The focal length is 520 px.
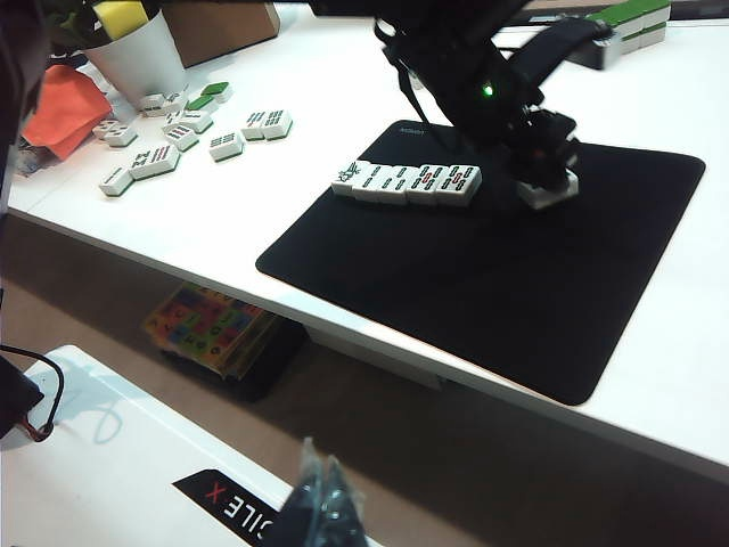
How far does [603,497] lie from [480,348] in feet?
2.586

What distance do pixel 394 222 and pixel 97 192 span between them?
1.723 ft

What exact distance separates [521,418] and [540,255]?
80.0 cm

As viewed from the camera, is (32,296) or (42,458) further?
(32,296)

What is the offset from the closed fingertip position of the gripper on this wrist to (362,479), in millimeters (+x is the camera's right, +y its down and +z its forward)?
(-10, 426, 1067)

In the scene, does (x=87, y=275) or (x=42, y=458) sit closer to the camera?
(x=42, y=458)

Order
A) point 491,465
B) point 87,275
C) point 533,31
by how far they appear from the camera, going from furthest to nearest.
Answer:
point 87,275 > point 491,465 > point 533,31

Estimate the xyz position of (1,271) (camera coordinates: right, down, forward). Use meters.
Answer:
(-1.604, -0.001, 2.255)

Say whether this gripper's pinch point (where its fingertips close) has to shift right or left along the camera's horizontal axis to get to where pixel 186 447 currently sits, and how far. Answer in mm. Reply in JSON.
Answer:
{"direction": "left", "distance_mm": 136}

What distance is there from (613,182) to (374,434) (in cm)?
90.0

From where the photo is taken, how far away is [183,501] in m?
0.374

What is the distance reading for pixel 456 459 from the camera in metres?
1.135

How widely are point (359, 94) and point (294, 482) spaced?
88.7cm

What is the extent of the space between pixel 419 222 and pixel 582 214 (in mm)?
155

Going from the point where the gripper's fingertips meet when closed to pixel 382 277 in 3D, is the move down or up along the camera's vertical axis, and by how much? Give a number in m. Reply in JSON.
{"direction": "up", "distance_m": 0.032}

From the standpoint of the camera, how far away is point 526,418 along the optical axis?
1155 millimetres

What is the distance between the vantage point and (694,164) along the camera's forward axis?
47.9cm

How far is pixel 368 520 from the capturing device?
3.599 feet

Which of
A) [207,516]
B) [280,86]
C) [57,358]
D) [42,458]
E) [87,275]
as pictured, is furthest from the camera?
[87,275]

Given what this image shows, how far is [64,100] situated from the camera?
935 millimetres

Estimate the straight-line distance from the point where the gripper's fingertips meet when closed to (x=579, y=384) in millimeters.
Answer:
318

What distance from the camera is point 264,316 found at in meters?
1.369

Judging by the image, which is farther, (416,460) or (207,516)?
(416,460)

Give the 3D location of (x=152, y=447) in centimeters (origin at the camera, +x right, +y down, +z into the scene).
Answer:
(-17.7, 14.1, 42.0)

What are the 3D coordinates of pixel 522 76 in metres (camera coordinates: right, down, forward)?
(0.114, -0.147, 0.393)

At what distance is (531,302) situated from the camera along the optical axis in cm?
42.7

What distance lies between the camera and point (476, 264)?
0.473 meters
